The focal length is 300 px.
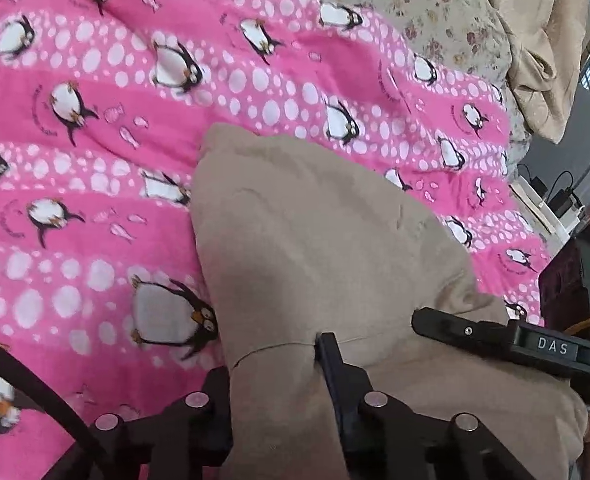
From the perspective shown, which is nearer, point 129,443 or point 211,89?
point 129,443

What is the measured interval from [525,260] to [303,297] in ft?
1.338

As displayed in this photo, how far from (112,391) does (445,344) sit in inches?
7.35

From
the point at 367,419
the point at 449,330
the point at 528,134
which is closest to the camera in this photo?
the point at 367,419

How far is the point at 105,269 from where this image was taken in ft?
0.495

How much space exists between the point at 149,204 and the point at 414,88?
370 millimetres

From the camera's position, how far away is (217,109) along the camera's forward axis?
10.04 inches

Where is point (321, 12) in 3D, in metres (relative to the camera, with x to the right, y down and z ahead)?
(0.032, -0.263, 0.274)

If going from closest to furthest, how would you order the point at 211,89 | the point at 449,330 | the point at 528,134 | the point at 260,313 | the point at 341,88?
the point at 260,313 → the point at 449,330 → the point at 211,89 → the point at 341,88 → the point at 528,134

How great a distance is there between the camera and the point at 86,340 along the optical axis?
0.373 feet

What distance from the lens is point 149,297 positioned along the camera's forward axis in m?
0.149

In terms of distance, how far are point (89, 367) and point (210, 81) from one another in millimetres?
245

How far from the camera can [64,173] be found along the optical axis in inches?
7.98

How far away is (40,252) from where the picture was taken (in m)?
0.138

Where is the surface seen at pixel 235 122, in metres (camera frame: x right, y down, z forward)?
(-0.055, -0.111, 0.268)

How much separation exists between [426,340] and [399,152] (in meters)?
0.260

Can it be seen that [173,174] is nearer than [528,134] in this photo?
Yes

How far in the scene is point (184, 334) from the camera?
0.142m

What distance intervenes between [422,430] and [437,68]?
1.613 ft

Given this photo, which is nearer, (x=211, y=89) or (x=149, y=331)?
(x=149, y=331)

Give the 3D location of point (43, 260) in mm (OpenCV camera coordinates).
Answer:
(-150, 9, 135)

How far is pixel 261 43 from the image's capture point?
0.266 m

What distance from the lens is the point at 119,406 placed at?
0.099 meters
